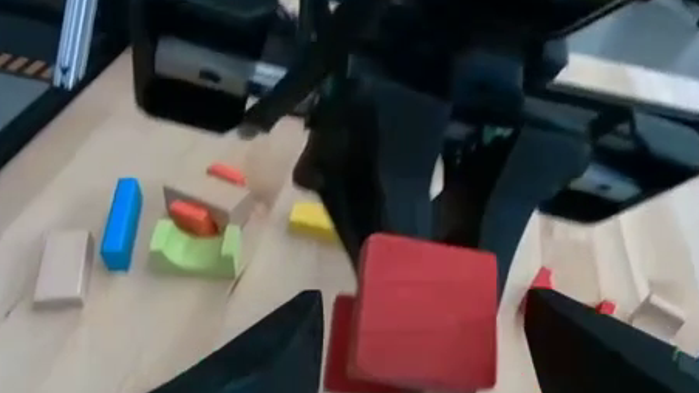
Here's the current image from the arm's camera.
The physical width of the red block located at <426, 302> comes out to 3 cm.
